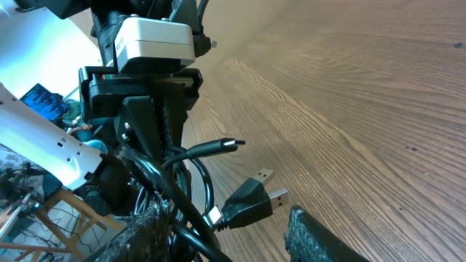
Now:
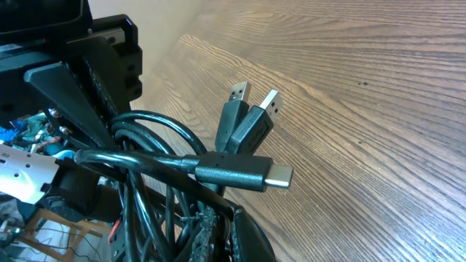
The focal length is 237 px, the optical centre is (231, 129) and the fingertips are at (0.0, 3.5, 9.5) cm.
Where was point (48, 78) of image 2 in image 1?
[138, 106]
